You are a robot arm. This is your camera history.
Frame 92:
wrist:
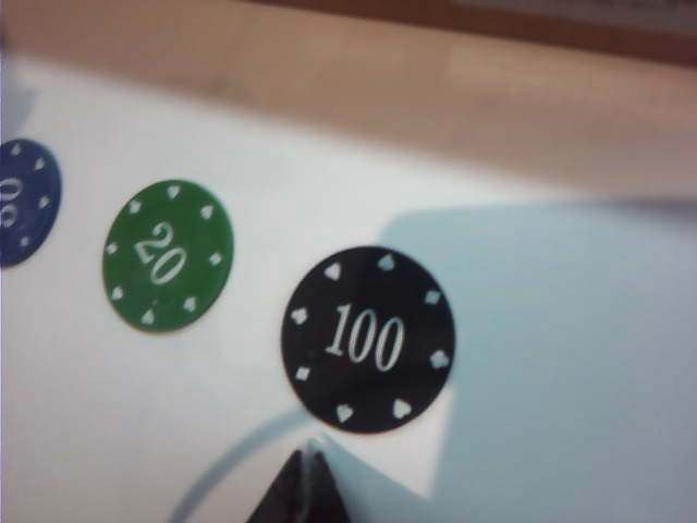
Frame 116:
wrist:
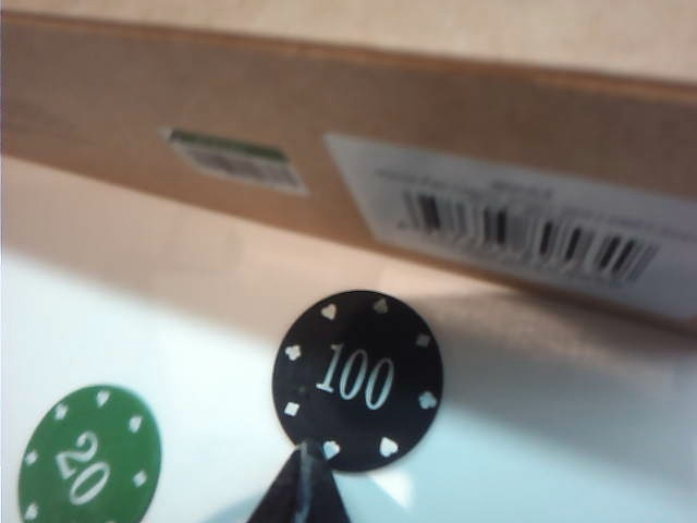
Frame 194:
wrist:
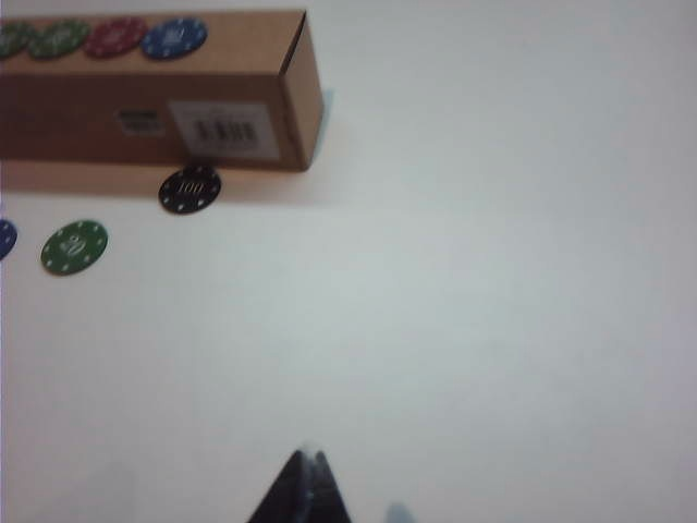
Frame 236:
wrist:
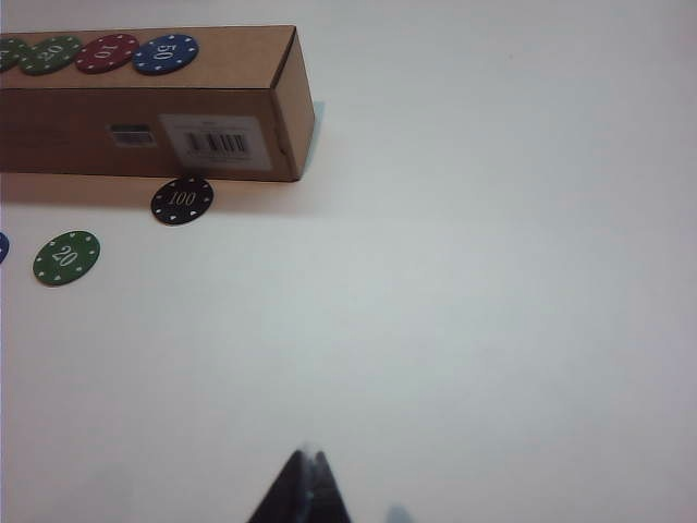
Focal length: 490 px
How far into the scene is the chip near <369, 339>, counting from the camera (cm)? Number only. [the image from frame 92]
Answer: 10.7
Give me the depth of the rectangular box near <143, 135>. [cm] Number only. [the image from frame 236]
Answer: 30.2
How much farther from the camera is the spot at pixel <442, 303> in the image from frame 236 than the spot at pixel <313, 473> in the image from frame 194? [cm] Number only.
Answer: 4.2
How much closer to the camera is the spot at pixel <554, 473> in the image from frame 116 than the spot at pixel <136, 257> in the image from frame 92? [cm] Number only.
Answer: 3.5
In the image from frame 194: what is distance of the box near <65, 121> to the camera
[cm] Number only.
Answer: 31.2
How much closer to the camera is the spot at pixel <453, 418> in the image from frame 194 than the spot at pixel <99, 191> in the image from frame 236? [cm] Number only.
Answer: 11.3
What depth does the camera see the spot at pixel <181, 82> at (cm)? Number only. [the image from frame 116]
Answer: 7.3
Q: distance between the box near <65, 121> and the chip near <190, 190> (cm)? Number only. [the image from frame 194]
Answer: 8.8
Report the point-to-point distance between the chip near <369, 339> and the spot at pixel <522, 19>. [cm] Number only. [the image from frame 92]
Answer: 7.2
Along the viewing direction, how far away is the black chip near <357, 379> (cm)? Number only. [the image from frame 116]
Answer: 10.9
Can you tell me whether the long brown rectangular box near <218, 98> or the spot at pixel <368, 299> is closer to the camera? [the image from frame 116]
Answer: long brown rectangular box near <218, 98>
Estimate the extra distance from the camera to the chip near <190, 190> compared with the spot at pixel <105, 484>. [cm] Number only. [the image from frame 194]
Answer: 9.7
